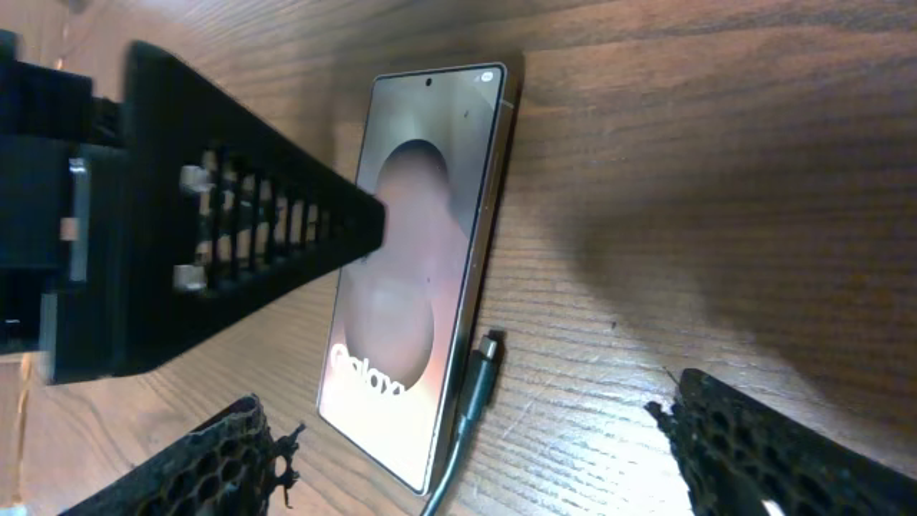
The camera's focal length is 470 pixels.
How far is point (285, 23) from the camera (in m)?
0.286
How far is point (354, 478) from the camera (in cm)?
21.4
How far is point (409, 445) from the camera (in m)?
0.183
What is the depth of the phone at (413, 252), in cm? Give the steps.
True size ≈ 16.3 cm
Edge pixels: (375, 461), (448, 69)
Apparent size = √((448 − 375)² + (461 − 69)²) = 399 px
Depth = focal length × true size / apparent size = 470 × 16.3 / 399 = 19.2 cm
